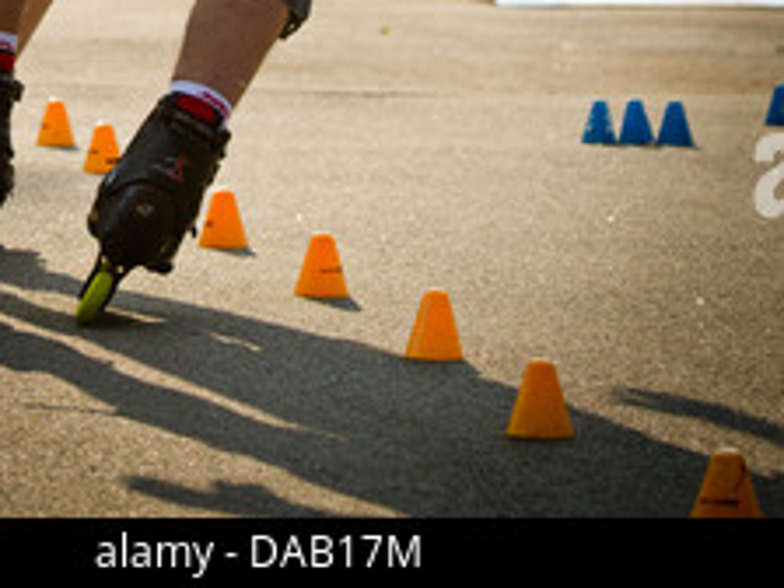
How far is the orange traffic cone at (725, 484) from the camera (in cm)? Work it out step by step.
Endpoints: (690, 514), (761, 514)
Physical size ≈ 8.0 cm
Apparent size = 761 − 690 = 71 px
Focal length ≈ 5080 px
Distance = focal length × physical size ÷ apparent size = 5080 × 8.0 ÷ 71 = 572.4 cm
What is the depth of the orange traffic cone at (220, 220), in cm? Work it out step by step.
Endpoints: (223, 188), (223, 252)
Physical size ≈ 11.3 cm
Apparent size = 252 − 188 = 64 px
Distance = focal length × physical size ÷ apparent size = 5080 × 11.3 ÷ 64 = 896.9 cm
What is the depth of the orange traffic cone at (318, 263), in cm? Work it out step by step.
Endpoints: (321, 233), (321, 302)
Physical size ≈ 11.1 cm
Apparent size = 302 − 233 = 69 px
Distance = focal length × physical size ÷ apparent size = 5080 × 11.1 ÷ 69 = 817.2 cm
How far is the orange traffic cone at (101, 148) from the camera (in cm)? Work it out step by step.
Endpoints: (110, 124), (95, 176)
Physical size ≈ 10.8 cm
Apparent size = √((110 − 95)² + (176 − 124)²) = 54 px
Distance = focal length × physical size ÷ apparent size = 5080 × 10.8 ÷ 54 = 1016.0 cm
